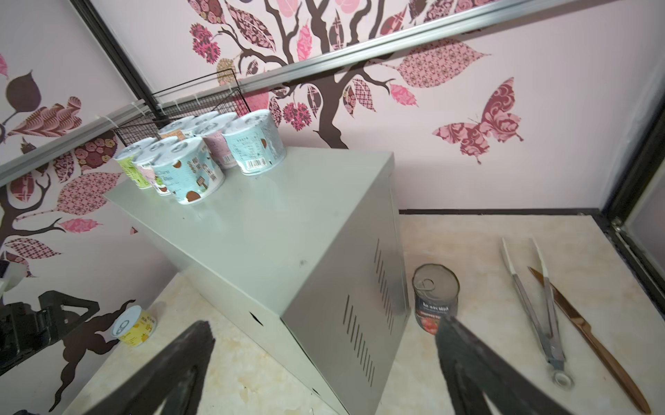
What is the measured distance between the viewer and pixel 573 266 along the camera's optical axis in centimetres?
45.3

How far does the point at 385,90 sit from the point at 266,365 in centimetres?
62.5

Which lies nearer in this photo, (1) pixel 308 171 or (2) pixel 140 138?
(1) pixel 308 171

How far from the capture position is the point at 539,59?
1.449 ft

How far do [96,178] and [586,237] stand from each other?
1.196 m

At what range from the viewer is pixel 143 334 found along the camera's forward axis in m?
0.602

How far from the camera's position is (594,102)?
458 millimetres

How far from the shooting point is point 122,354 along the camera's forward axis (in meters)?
0.599

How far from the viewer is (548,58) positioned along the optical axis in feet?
1.434

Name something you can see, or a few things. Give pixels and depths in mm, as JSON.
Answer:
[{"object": "copper knife", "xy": [590, 337], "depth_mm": 367}, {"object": "dark-labelled can", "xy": [435, 298], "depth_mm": 379}]

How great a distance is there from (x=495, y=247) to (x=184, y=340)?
63.1 cm

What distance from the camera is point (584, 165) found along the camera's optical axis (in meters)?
0.522

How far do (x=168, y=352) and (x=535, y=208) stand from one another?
796 mm

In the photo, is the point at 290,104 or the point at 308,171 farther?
the point at 290,104

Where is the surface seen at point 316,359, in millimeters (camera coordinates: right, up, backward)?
(-5, -133, -203)

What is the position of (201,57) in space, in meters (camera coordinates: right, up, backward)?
(-0.328, 0.355, -0.633)

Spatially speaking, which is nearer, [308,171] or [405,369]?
[308,171]

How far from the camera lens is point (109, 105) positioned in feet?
2.209
